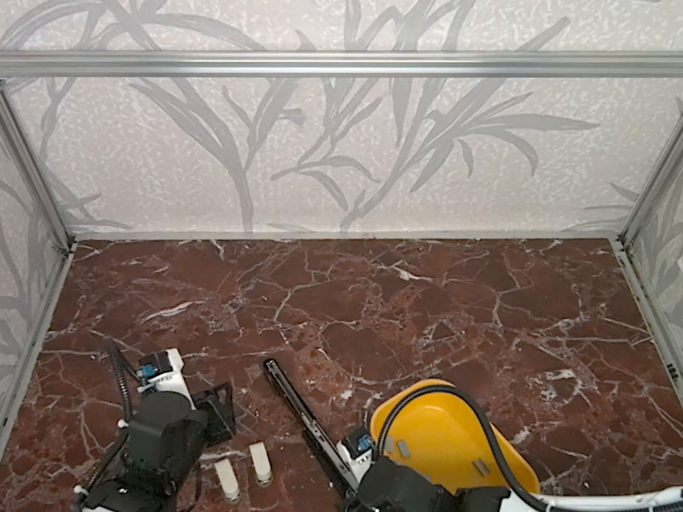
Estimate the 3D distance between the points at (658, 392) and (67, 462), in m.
0.981
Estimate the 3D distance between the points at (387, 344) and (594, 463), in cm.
38.0
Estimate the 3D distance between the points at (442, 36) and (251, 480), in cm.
76.4
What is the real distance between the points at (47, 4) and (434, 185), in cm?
74.2
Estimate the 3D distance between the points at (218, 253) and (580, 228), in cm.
77.5
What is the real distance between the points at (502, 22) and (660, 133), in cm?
40.0
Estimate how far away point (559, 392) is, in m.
1.013
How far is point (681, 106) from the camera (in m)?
1.048
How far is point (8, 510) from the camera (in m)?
0.879
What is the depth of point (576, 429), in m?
0.969
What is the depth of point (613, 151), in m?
1.129
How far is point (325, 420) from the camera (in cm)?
97.1
